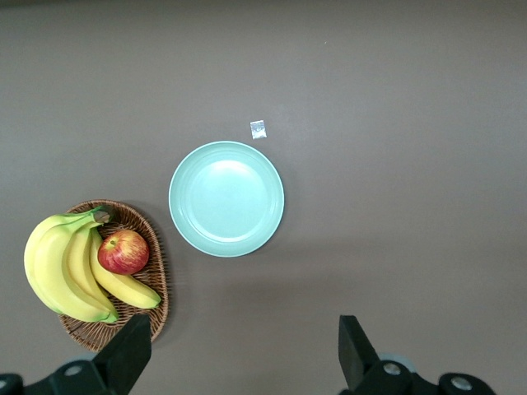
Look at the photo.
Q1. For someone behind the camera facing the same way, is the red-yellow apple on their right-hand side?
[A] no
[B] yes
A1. [A]

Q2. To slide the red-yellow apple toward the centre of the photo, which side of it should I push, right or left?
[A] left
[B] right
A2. [A]

